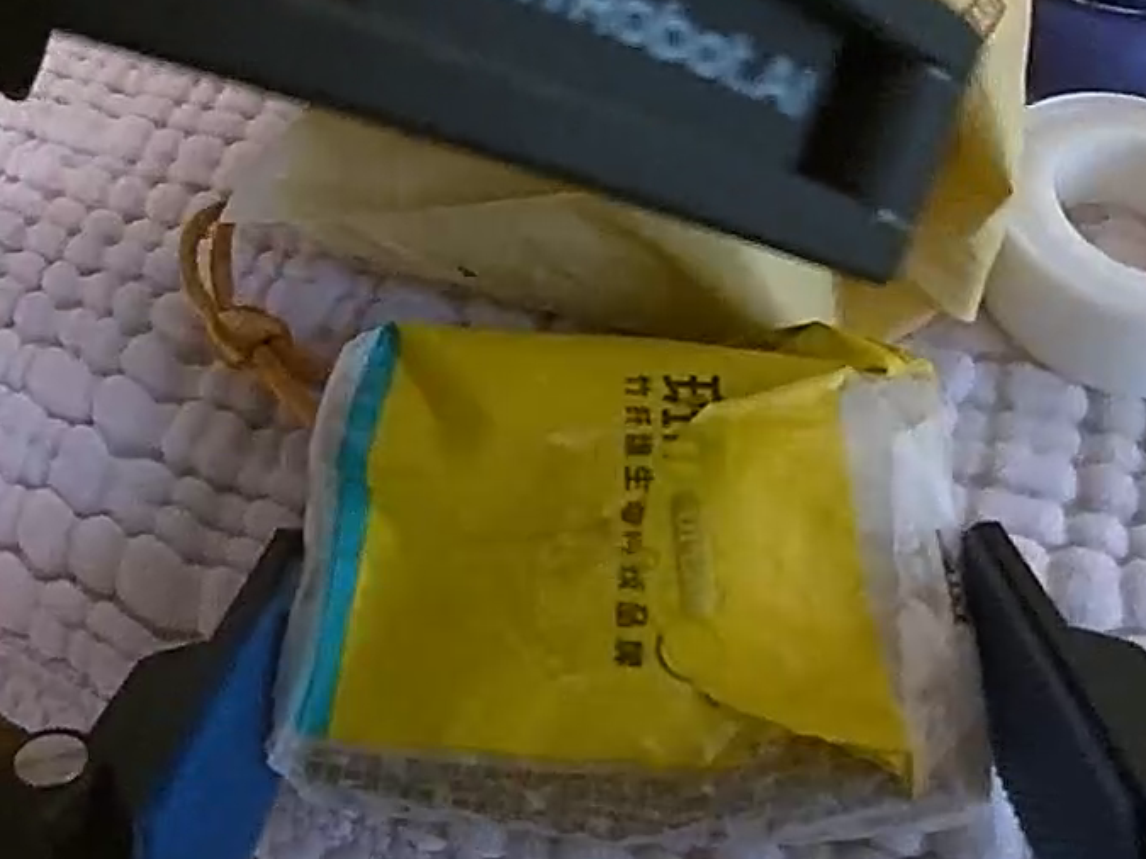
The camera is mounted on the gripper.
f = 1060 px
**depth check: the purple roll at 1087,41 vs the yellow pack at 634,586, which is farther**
The purple roll.

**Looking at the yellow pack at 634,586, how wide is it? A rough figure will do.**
~7 centimeters.

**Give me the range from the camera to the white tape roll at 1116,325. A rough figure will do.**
~14 centimeters.

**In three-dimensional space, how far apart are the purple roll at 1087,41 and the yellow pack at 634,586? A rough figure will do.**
~14 centimeters.

